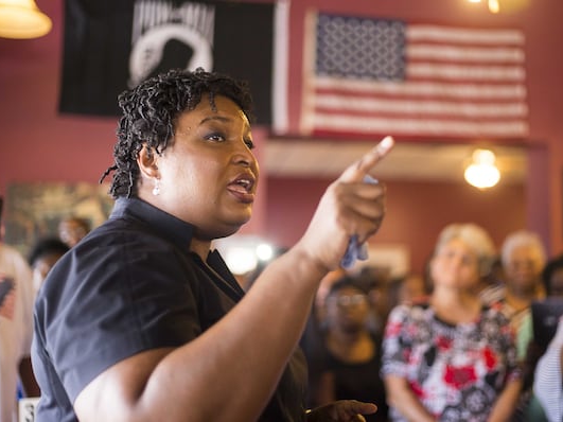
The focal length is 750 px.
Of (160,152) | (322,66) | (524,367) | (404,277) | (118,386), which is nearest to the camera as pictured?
(118,386)

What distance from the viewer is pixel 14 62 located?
597 cm

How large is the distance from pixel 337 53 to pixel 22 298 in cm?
372

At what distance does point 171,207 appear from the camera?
1399 mm

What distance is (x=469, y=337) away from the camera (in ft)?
12.3

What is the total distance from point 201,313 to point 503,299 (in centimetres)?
411

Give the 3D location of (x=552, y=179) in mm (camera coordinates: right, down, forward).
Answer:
(2415, -278, 6666)

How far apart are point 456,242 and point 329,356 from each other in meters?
1.03

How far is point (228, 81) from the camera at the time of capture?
153 centimetres

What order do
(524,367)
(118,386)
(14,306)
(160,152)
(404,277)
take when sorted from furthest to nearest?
1. (404,277)
2. (524,367)
3. (14,306)
4. (160,152)
5. (118,386)

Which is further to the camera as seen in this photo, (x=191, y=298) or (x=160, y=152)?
(x=160, y=152)

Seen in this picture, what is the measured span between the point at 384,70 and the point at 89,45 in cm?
238

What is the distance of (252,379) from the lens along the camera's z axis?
3.46ft

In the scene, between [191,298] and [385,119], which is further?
[385,119]

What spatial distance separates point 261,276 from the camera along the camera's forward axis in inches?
43.7

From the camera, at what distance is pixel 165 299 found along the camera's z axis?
1134 mm

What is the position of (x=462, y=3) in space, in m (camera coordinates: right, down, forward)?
(1.59, -1.82, 6.58)

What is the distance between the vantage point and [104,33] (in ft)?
19.1

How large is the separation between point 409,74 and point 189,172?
517 centimetres

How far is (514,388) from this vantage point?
3.70 m

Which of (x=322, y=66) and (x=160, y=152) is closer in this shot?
(x=160, y=152)

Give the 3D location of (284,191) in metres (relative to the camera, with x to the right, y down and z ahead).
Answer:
(0.05, -0.32, 12.13)

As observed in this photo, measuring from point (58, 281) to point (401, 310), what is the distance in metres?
2.91
